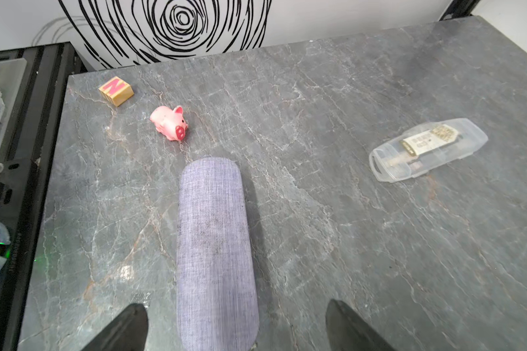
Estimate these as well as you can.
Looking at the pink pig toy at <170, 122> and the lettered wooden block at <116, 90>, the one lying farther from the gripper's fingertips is the lettered wooden block.
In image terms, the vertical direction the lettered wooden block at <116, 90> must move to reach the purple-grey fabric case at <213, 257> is down.
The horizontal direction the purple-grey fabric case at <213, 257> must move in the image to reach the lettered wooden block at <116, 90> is left.
